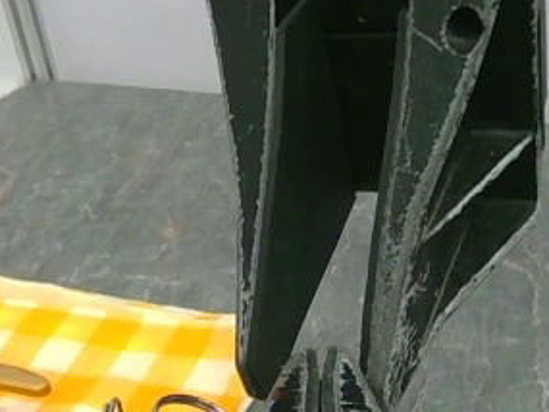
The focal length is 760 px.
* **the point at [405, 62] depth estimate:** 15.7 cm
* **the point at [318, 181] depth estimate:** 19.4 cm
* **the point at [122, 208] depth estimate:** 63.2 cm
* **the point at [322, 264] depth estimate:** 19.8 cm
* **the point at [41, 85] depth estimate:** 90.4 cm
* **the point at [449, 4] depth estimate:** 15.3 cm
